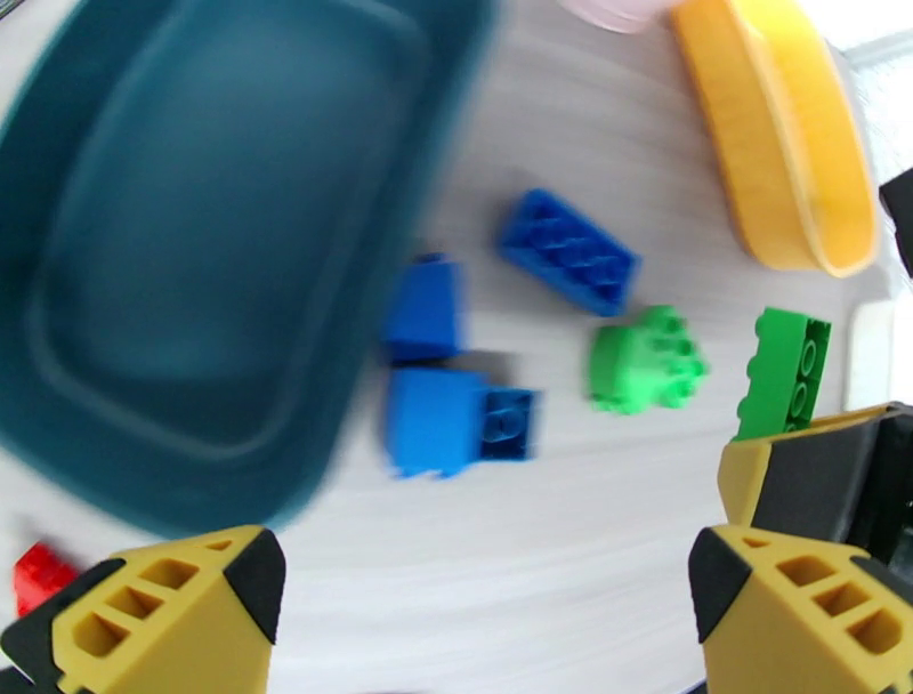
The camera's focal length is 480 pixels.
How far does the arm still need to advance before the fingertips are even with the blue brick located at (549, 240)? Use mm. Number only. 149
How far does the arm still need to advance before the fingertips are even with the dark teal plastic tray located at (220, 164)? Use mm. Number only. 126
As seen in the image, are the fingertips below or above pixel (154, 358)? below
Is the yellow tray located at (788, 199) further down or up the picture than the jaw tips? up
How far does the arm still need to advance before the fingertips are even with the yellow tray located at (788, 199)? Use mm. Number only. 178
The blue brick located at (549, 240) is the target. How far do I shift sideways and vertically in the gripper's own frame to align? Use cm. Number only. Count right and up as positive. (3.4, 2.6)
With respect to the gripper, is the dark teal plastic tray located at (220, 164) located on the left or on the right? left
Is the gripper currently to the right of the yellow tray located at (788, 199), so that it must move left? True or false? false
